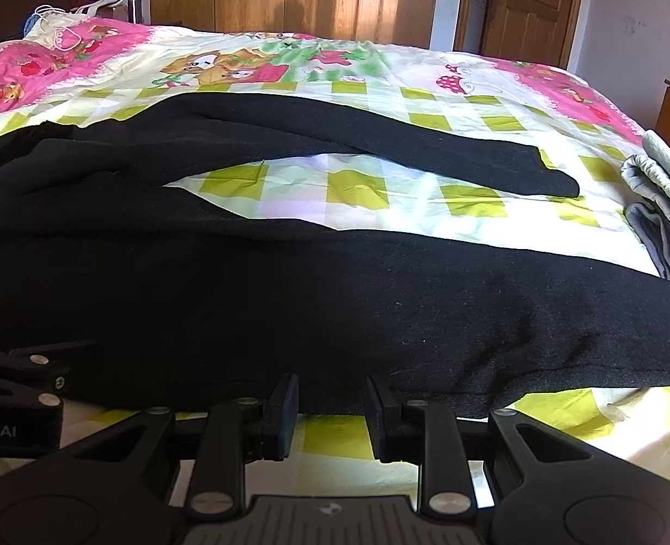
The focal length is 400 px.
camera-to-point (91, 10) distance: 1181mm
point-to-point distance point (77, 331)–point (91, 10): 1699mm
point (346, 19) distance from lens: 2015mm
